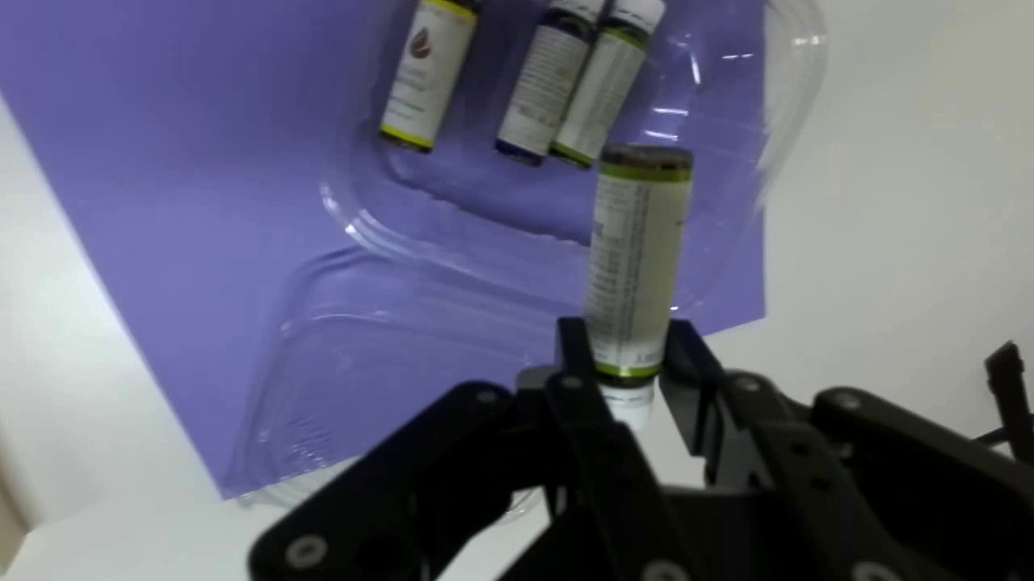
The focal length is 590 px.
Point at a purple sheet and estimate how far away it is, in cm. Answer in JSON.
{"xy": [161, 177], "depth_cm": 24.6}
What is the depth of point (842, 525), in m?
0.079
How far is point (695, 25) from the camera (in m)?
0.291
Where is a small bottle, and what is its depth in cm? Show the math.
Location: (638, 258)
Opposite edges: (588, 281), (674, 289)
Size in pixels = sqrt((674 - 588)^2 + (289 - 281)^2) = 86 px
Real size ≈ 2.3 cm
Distance from the camera = focal length * real size / size in pixels = 590 * 2.3 / 86 = 15.8 cm
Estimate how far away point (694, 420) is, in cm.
13.9
